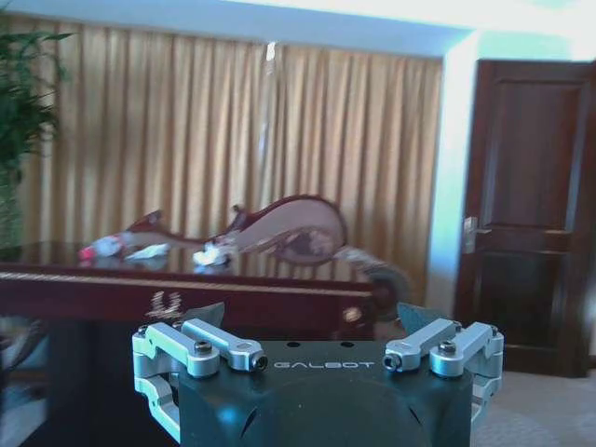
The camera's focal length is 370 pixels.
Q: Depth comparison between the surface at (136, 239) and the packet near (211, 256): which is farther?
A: The surface at (136, 239).
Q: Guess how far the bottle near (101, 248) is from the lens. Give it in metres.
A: Around 1.15 metres.
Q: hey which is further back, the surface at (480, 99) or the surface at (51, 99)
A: That's the surface at (51, 99).
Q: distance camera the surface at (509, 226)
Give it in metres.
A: The depth is 2.34 metres.
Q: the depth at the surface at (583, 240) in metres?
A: Approximately 2.24 metres.
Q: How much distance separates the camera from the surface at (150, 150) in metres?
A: 3.06 metres from the camera.
